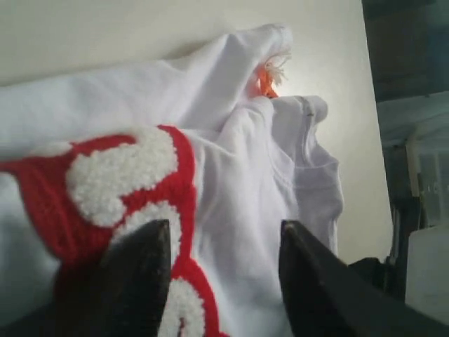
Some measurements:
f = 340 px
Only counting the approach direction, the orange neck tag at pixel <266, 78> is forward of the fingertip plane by 0.151 m.
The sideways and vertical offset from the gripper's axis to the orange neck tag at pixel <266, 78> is 0.030 m right and 0.034 m up.
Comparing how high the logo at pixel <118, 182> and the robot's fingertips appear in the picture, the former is higher.
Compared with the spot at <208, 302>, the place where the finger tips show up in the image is higher.
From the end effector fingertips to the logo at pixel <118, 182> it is 0.044 m.
